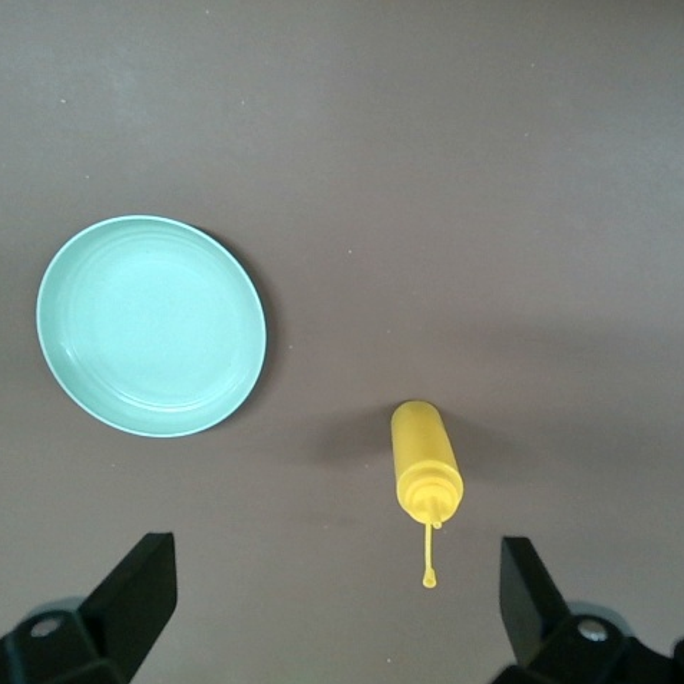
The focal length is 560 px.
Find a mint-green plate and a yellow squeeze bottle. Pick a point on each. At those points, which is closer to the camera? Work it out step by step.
Mint-green plate: pixel (154, 337), depth ≈ 50.4 cm
Yellow squeeze bottle: pixel (428, 476), depth ≈ 38.5 cm
Compare the depths: 38.5 < 50.4
Closer to the camera: yellow squeeze bottle
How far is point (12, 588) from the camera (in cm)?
57.7
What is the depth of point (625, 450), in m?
0.538
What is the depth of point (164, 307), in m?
0.496
